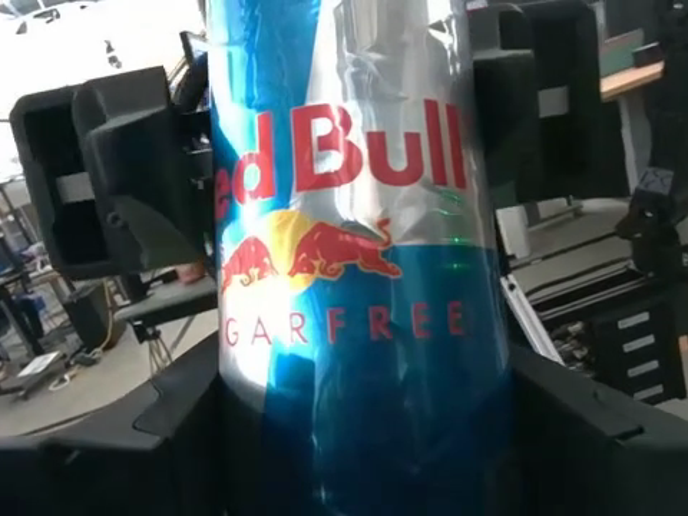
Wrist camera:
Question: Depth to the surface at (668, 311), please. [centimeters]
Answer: approximately 70.1 centimeters

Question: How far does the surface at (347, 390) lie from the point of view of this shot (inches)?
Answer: approximately 2.7 inches

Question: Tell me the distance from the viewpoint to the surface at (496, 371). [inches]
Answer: approximately 2.9 inches

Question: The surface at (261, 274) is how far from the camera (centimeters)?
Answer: approximately 7.4 centimeters

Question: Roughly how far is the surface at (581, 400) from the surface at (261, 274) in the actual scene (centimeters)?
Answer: approximately 5.2 centimeters

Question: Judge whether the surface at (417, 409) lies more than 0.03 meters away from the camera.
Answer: yes

